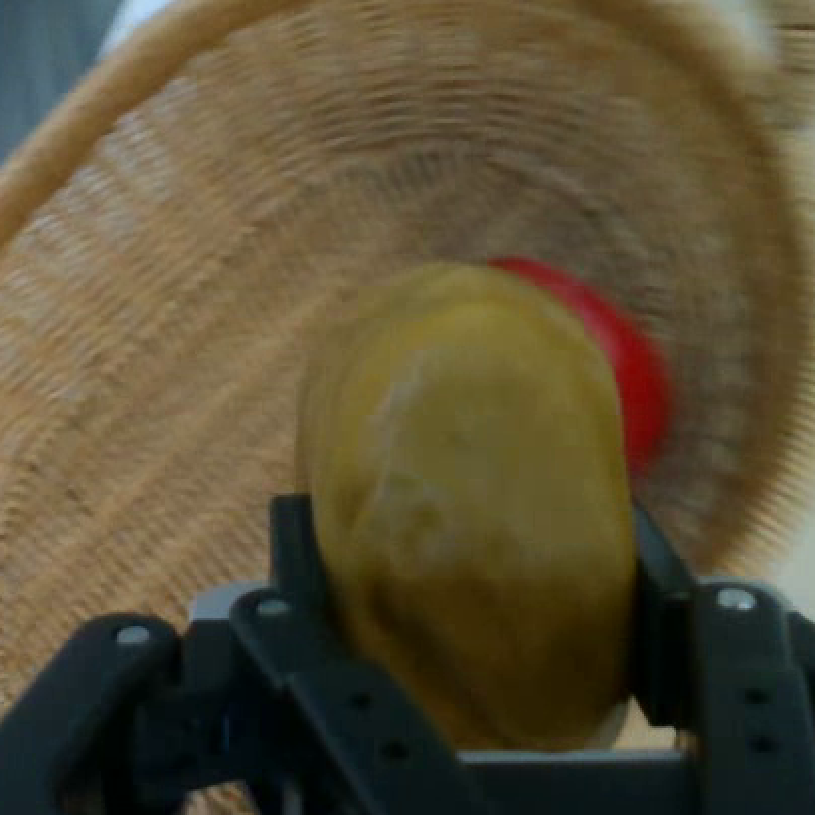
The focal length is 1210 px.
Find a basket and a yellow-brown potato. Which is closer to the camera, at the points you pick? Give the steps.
Basket: pixel (43, 441), depth ≈ 46.2 cm
Yellow-brown potato: pixel (463, 471), depth ≈ 15.0 cm
Comparison: 15.0 < 46.2
Answer: yellow-brown potato
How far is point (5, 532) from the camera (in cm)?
46.0
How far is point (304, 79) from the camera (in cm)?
43.7
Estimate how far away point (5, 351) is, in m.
0.46
